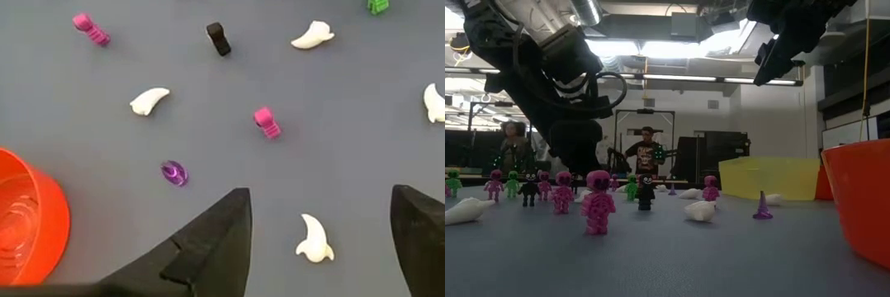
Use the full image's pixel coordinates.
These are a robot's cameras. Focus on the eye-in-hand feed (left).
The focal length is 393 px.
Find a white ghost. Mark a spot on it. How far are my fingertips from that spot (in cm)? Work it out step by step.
Where the fingertips would meet: pixel (319, 212), depth ≈ 10.9 cm
White ghost: pixel (314, 241), depth ≈ 26.3 cm
Forward = object depth − fingertip depth = 26.3 − 10.9 = 15.4 cm
Right of the fingertips ≈ 1.1 cm
Down from the fingertips ≈ 4.6 cm
Straight-line distance = √(forward² + right² + down²) = √(15.4² + 1.1² + 4.6²) = 16.1 cm
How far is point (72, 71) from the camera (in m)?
0.34
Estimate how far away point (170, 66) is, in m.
0.33
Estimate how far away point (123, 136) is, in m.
0.32
